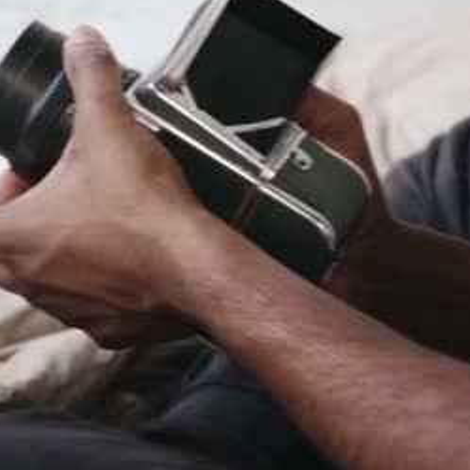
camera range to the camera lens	886 millimetres.
